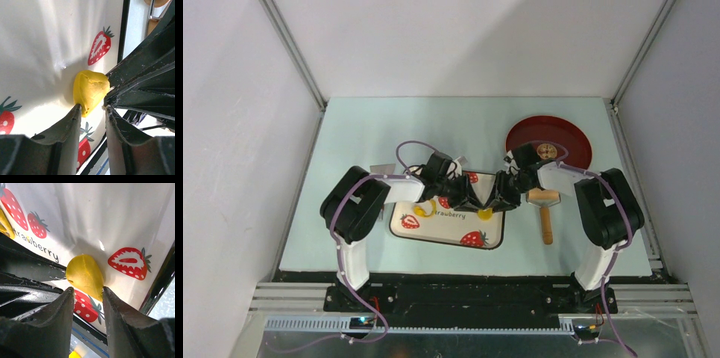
### If the hand keeps moving straight where it points, how far until the fingertips are level with the yellow dough at (89, 89)? Report lengths in inches.
0.4 inches

